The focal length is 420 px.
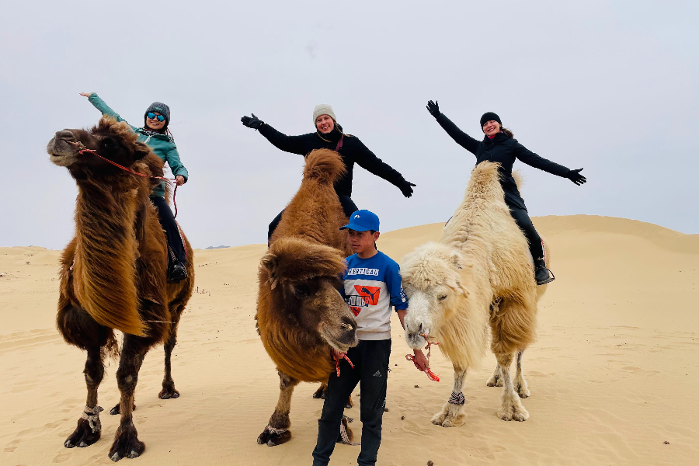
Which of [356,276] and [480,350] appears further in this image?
[480,350]

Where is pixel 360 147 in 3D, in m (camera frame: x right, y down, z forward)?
(0.14, -1.05, 5.13)

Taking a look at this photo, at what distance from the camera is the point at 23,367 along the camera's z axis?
750 centimetres

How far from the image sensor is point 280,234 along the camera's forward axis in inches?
155

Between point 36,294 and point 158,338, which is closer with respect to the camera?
point 158,338

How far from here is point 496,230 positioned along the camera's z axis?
5.03 m

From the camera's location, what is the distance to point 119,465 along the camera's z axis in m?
3.64

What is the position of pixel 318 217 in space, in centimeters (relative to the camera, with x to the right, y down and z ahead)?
(-30, -15, 411)

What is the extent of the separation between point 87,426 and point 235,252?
35186 mm

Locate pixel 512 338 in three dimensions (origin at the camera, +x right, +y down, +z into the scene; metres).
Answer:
(1.94, 1.25, 4.96)

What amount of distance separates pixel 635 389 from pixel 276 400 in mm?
5087

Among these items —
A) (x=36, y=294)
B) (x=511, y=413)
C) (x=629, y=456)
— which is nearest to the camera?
(x=629, y=456)

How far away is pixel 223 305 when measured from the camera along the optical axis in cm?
1583

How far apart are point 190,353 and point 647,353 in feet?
30.4

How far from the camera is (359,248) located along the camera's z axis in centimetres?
330

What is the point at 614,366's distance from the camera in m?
7.31

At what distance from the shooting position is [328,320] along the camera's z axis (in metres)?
3.01

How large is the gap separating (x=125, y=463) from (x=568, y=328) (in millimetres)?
11084

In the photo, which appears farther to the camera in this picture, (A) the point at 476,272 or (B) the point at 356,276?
(A) the point at 476,272

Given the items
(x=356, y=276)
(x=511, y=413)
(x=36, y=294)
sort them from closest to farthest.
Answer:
(x=356, y=276), (x=511, y=413), (x=36, y=294)

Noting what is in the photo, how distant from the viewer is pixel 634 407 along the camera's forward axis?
17.3 feet

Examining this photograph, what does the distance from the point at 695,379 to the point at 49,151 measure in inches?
346

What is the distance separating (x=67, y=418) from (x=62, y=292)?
187 cm
